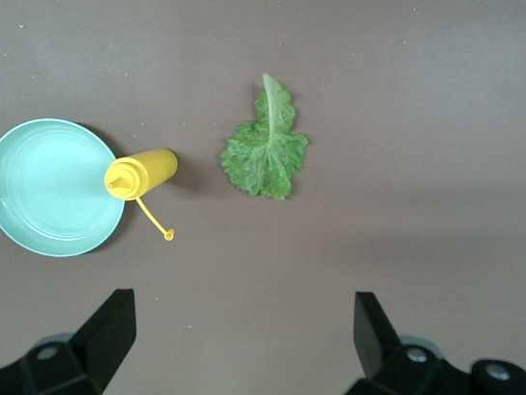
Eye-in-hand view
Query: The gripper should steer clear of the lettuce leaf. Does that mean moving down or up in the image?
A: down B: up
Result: A: down
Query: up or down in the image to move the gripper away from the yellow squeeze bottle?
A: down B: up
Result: A: down
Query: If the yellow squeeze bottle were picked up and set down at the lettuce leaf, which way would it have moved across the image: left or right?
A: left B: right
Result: B: right
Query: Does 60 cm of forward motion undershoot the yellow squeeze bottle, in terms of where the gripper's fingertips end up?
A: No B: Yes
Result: A: No
